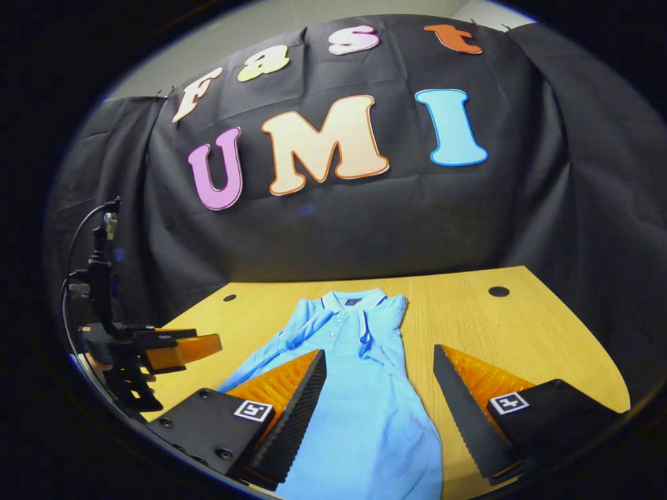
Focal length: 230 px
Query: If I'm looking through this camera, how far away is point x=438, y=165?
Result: 49.4 cm.
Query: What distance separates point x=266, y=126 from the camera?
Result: 57.0 cm.
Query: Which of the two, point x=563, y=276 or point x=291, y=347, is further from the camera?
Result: Point x=563, y=276.
